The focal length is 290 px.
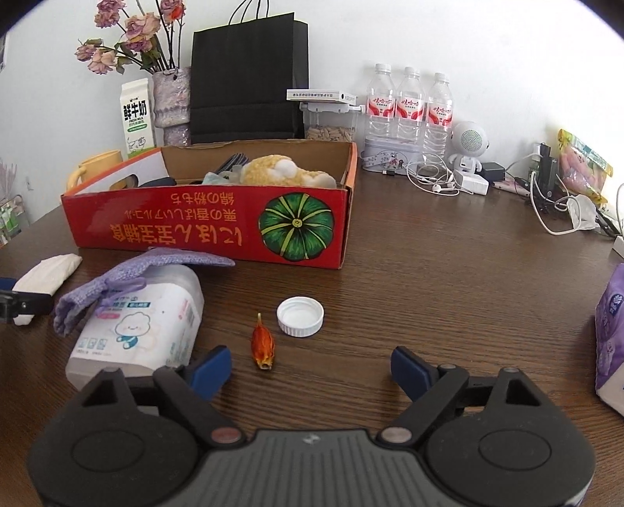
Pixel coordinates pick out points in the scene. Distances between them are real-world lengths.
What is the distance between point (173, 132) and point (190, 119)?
0.199 feet

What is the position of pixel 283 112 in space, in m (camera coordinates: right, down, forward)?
(-0.058, -0.334, 0.504)

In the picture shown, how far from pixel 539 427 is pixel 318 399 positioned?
0.12 m

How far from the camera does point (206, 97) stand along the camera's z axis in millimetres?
516

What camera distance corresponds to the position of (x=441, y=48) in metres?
0.43

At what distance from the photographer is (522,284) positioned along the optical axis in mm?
234

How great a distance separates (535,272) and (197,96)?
70.1 cm

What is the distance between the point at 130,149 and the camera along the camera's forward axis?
0.55 metres

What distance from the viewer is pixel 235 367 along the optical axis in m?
0.16

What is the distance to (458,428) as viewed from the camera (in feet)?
0.18

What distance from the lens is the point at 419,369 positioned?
10.8 cm

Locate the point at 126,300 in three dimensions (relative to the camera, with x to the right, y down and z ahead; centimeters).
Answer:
(-10.3, 1.1, 13.7)

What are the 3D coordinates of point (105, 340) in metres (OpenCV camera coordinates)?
(-0.103, 0.029, 0.116)

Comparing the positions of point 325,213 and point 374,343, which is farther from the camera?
point 325,213

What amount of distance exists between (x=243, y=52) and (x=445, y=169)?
1.552ft

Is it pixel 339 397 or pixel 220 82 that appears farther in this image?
pixel 220 82

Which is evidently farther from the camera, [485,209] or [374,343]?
[485,209]

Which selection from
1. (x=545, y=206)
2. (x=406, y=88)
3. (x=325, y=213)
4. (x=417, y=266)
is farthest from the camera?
(x=406, y=88)

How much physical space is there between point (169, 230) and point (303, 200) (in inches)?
5.07

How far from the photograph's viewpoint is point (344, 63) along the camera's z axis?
50.6 centimetres

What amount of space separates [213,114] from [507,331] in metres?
0.65

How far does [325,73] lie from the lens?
0.53 m

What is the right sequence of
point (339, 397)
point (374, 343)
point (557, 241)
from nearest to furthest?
1. point (339, 397)
2. point (374, 343)
3. point (557, 241)
